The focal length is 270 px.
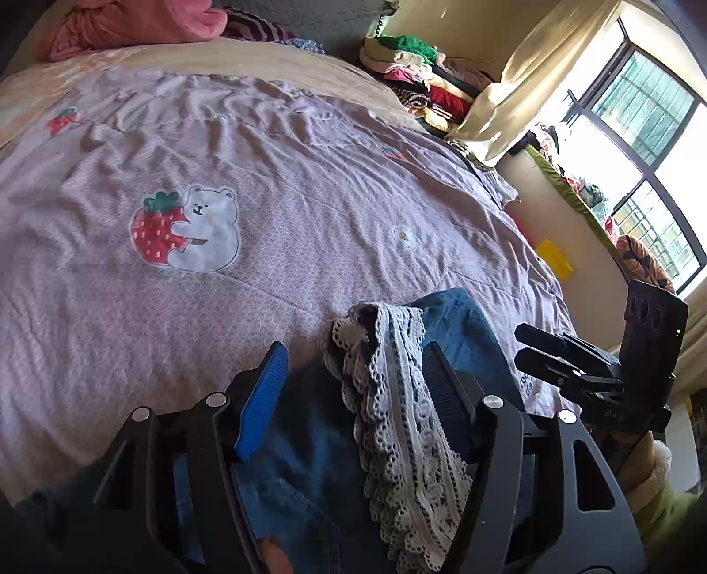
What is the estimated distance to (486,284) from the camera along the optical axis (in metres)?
0.320

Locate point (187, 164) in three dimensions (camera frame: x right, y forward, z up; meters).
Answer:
(-0.152, 0.200, 0.108)

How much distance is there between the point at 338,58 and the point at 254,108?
5.046 feet

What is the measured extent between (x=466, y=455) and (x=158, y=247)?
0.203 m

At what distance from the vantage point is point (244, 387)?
0.276 ft

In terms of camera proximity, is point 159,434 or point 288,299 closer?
point 159,434

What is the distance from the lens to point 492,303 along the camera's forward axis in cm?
29.2

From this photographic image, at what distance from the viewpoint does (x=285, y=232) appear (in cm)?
21.3

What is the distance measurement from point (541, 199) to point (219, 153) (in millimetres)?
1872

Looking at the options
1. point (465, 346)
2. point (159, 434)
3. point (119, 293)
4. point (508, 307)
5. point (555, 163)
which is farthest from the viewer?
point (555, 163)

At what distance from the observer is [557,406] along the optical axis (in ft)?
0.807

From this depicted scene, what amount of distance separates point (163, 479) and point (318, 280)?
16.8 cm

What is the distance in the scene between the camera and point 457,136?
1470mm

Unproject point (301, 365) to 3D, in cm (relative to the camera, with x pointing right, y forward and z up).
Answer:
(-3.1, 15.5, -5.0)

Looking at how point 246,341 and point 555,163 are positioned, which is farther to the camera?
point 555,163

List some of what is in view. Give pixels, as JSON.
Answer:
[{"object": "lace", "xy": [388, 397]}]

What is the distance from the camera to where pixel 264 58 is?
2.185 ft

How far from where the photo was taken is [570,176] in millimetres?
1380
